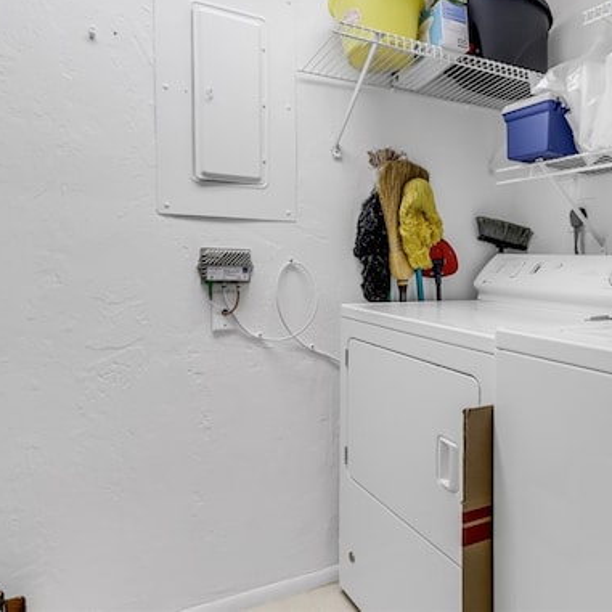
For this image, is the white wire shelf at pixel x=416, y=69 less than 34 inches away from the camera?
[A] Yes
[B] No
[B] No
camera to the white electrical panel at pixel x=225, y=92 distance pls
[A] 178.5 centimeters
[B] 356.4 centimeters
[A] 178.5 centimeters
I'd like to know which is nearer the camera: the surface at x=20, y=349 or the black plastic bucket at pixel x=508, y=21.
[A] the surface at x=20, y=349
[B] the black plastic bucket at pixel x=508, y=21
[A] the surface at x=20, y=349
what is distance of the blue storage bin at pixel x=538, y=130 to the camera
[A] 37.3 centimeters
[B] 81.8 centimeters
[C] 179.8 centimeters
[C] 179.8 centimeters
